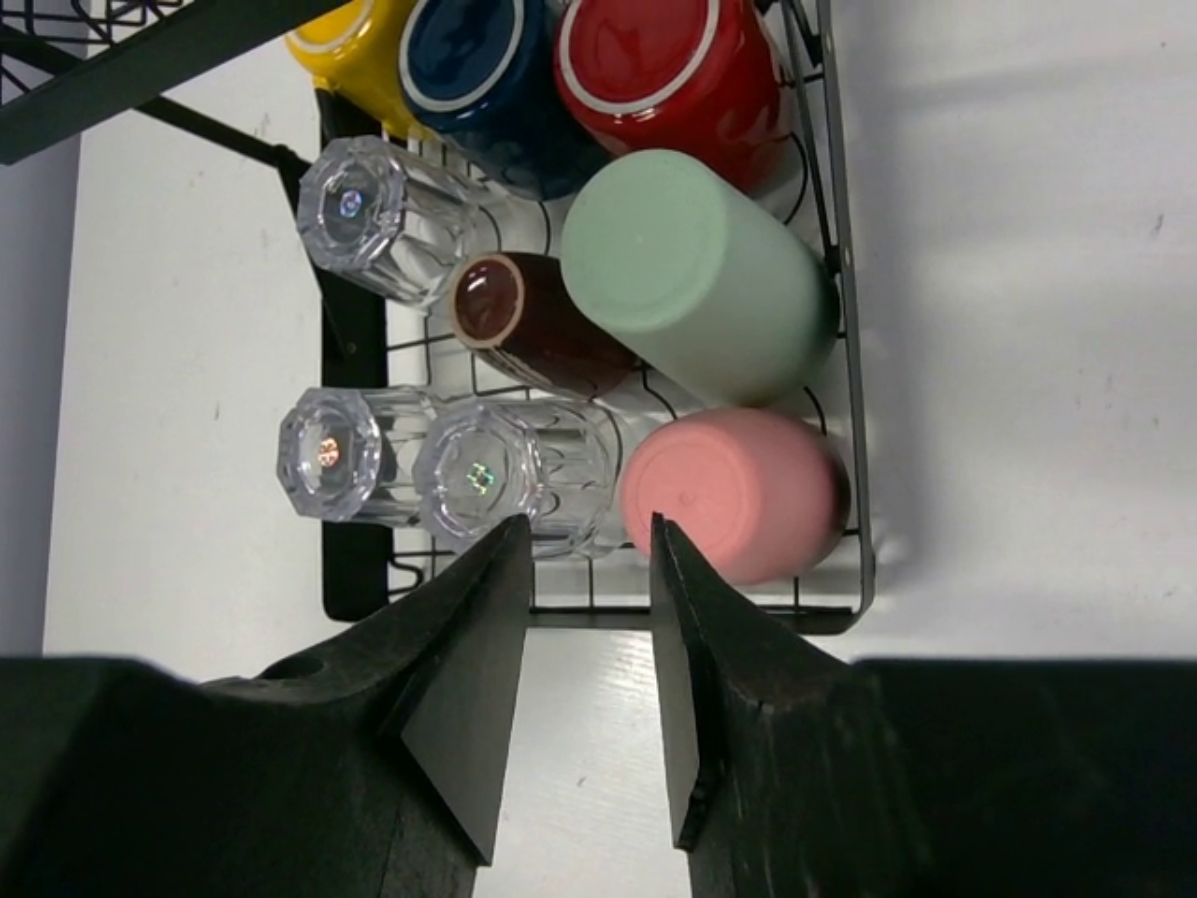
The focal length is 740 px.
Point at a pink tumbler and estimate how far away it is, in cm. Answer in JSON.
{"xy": [745, 477], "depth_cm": 24.0}
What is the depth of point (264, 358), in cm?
54.2
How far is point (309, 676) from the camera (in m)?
0.072
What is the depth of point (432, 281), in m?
0.383
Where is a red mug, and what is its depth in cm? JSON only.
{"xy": [683, 75], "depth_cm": 27.9}
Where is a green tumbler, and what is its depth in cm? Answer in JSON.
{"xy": [679, 266], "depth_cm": 22.9}
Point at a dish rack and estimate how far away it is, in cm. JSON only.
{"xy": [580, 590], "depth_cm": 41.1}
